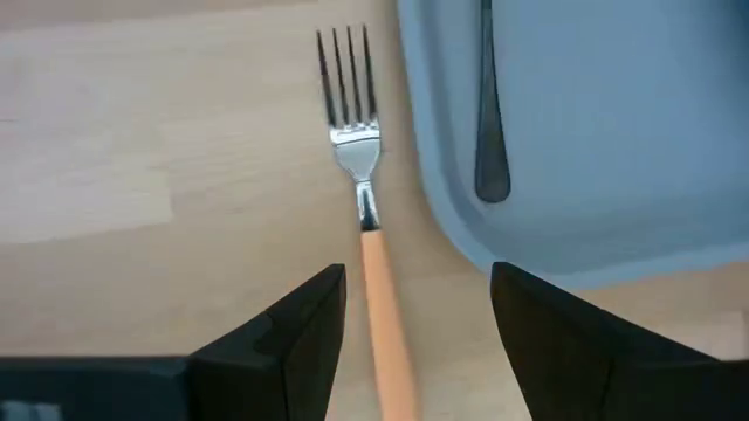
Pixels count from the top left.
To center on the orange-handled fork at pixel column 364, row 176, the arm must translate left.
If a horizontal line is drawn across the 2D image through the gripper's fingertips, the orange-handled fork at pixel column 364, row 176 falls above it.
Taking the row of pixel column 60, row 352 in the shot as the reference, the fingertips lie above it.
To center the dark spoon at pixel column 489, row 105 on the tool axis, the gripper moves 1.5 inches to the right and 1.7 inches up.
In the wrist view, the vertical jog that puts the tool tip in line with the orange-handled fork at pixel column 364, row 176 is 0.6 inches up.
